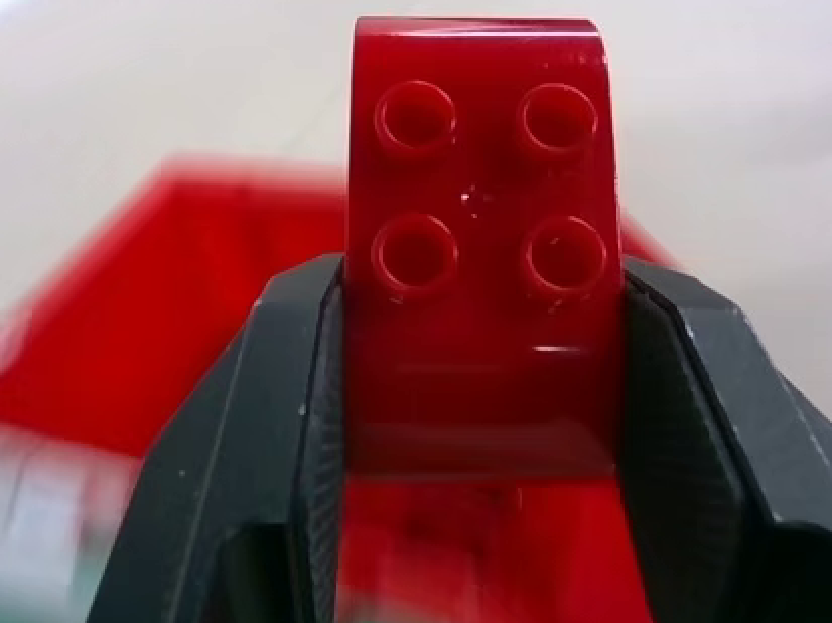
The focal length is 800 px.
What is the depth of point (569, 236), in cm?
8.8
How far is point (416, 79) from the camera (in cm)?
9.2
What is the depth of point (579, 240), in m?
0.088
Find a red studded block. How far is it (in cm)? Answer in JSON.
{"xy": [482, 251], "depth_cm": 8.8}
